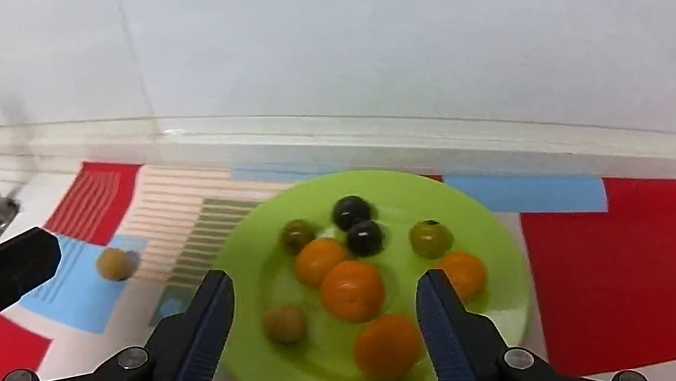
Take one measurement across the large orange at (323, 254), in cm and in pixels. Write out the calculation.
Real size ≈ 3.7 cm
Edges: (298, 278), (337, 241)
Size in the image = √((337 - 298)² + (278 - 241)²) = 54 px
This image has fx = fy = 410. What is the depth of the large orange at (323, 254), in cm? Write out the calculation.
Depth = focal length · real size / size in the image = 410 · 3.7 / 54 = 28.1 cm
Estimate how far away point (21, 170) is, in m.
0.432
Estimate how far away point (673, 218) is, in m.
0.282
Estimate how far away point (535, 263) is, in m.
0.280
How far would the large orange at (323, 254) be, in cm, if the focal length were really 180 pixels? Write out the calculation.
Depth = focal length · real size / size in the image = 180 · 3.7 / 54 = 12.3 cm
